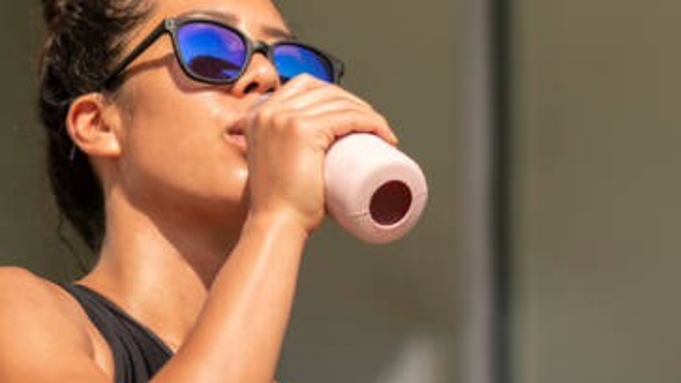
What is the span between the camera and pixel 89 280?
2.91 meters

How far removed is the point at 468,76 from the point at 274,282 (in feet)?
10.3

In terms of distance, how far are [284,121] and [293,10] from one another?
3259 millimetres

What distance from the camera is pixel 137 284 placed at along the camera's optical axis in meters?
2.86

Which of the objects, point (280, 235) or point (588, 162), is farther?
point (588, 162)

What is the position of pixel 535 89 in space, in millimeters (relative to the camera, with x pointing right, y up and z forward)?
(301, 158, 5415)

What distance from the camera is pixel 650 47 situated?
17.5 feet

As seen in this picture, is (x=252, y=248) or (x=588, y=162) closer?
(x=252, y=248)

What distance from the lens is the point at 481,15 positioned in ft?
18.0

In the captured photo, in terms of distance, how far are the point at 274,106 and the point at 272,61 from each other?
13.8 inches

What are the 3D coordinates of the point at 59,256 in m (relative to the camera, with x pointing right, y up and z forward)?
(-0.44, -0.10, 5.47)

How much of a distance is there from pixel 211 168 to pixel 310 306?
104 inches

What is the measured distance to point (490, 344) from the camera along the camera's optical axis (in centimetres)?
516

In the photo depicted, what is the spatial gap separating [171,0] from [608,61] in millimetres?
2403

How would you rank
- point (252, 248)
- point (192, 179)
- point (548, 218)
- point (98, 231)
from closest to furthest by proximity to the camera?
point (252, 248), point (192, 179), point (98, 231), point (548, 218)

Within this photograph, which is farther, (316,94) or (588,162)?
(588,162)

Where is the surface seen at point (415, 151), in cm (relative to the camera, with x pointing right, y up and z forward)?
(12, 6, 545)

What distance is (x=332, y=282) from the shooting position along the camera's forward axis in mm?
5408

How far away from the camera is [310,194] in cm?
242

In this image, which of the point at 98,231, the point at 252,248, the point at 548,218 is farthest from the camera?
the point at 548,218

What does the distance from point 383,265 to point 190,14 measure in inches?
97.7

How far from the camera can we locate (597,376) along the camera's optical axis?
16.6 feet

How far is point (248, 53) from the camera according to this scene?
285 centimetres
